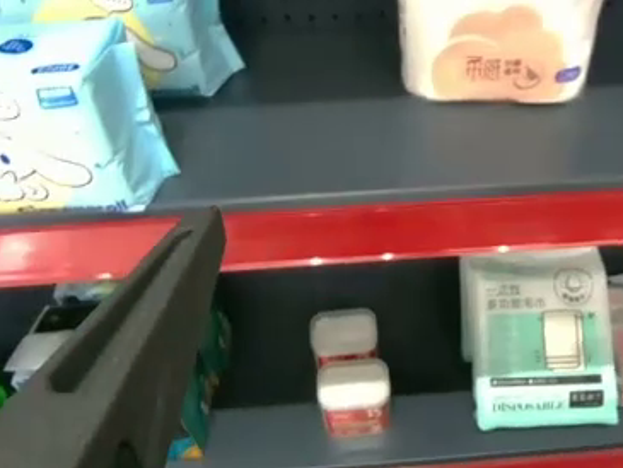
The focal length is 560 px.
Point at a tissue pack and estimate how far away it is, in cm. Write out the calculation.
Position in the image: (7, 127)
Edges: (10, 26), (15, 211)
Size in the image = √((15 − 10)² + (211 − 26)²) = 185 px
Actual size ≈ 11.7 cm
Depth = focal length × actual size ÷ size in the image = 560 × 11.7 ÷ 185 = 35.4 cm
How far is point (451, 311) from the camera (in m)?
0.790
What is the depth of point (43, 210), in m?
0.375
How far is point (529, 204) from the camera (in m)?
0.372
